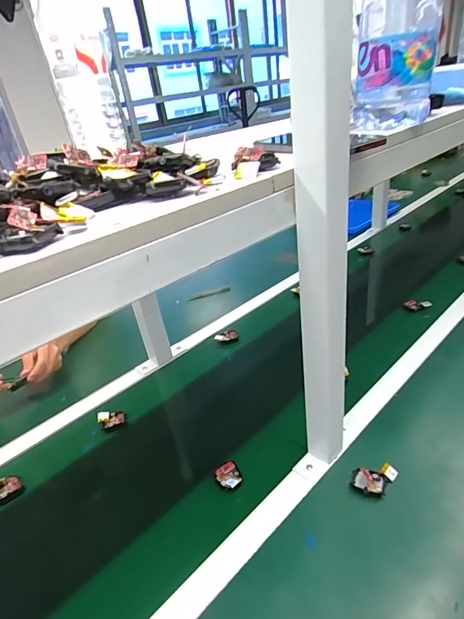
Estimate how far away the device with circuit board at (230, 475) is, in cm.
59.9
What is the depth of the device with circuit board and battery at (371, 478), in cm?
55.7
